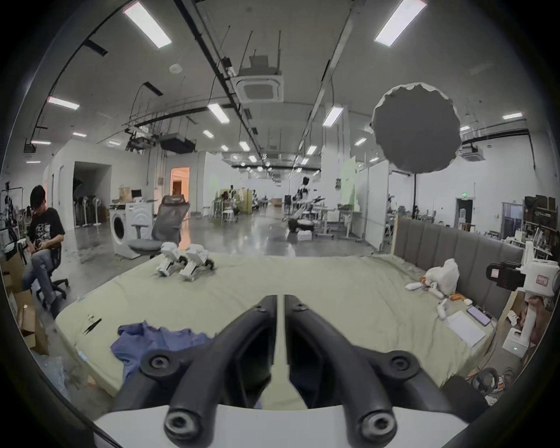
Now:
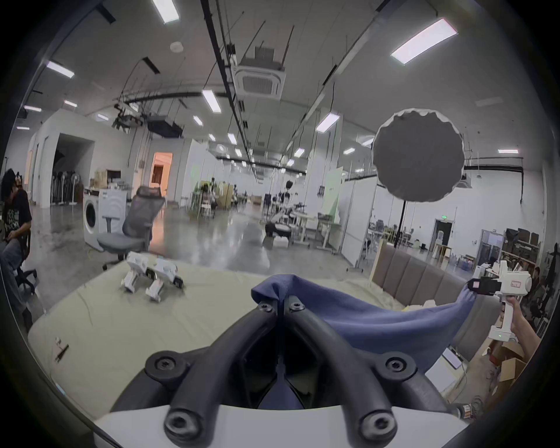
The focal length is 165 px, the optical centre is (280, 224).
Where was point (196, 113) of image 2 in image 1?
[206, 127]
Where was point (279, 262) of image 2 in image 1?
[305, 254]
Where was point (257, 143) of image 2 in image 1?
[270, 147]
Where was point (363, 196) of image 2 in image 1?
[378, 181]
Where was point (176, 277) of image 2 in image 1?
[207, 259]
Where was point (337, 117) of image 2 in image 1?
[341, 110]
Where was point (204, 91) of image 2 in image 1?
[209, 105]
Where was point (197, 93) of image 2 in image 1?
[203, 108]
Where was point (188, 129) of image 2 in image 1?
[200, 142]
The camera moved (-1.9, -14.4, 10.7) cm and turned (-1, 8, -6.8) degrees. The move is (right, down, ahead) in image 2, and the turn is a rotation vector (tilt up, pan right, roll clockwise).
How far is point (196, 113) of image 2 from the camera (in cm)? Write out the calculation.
Same point in image 1: (206, 127)
Lens distortion: too large to triangulate
Depth by eye: about 573.5 cm
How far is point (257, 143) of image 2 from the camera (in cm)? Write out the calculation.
Same point in image 1: (270, 147)
Lens distortion: too large to triangulate
Depth by eye: about 817.8 cm
